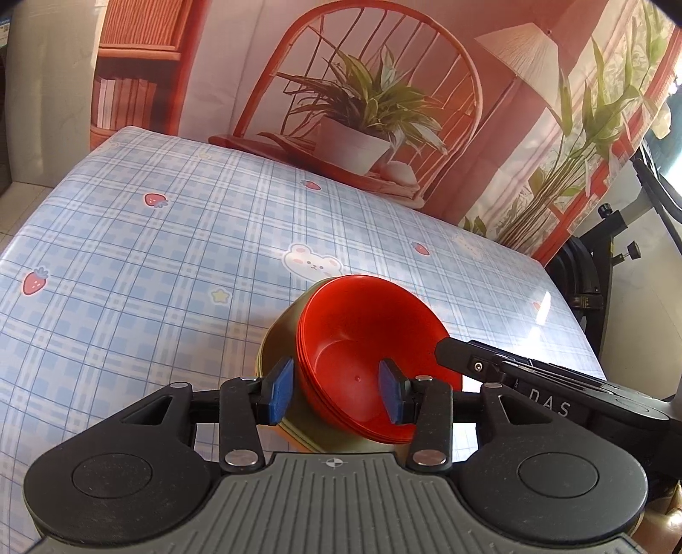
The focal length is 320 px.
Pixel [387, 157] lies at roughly 572 mm from the camera.
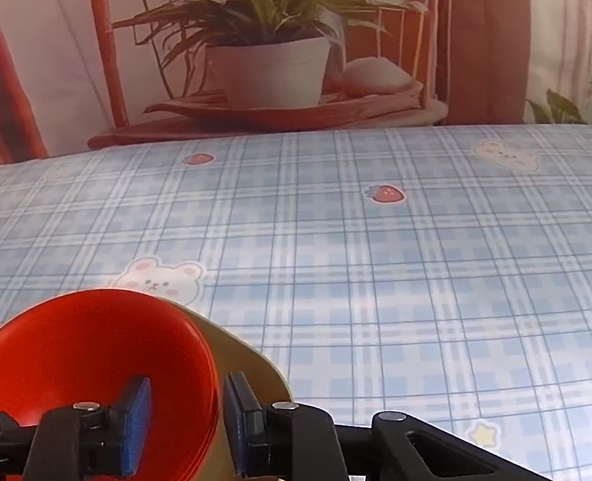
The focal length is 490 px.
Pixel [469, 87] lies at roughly 573 mm from the camera.
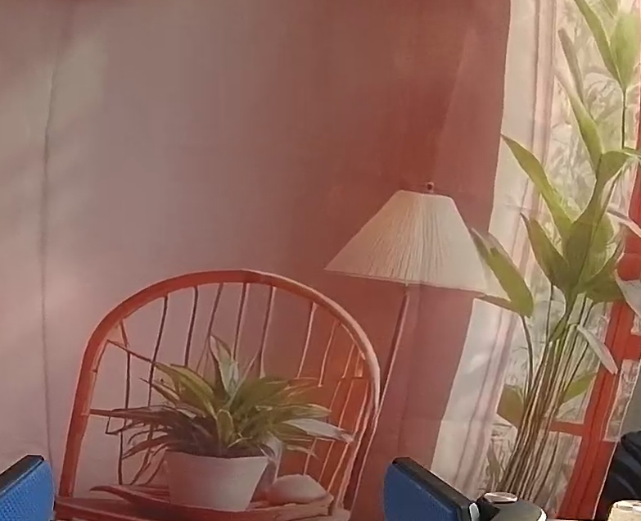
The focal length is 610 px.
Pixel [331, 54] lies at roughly 724 mm from the camera.
